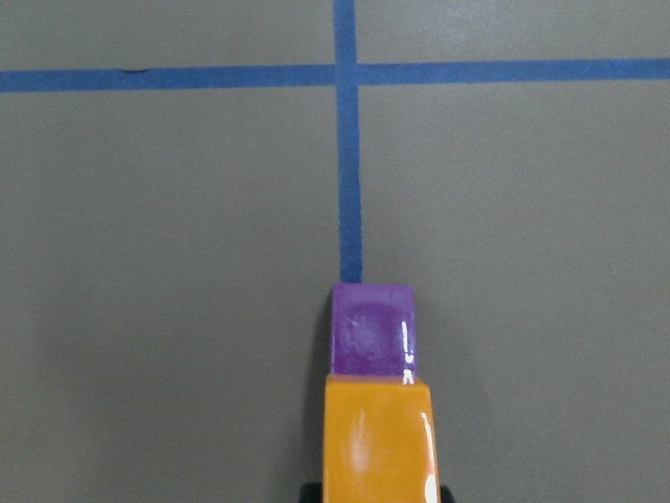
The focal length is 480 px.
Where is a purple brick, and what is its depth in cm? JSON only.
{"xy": [372, 330], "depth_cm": 17.9}
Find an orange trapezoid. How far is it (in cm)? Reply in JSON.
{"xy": [377, 439], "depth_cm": 14.5}
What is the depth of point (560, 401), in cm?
20.5
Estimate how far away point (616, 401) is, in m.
0.205
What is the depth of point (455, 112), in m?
0.218
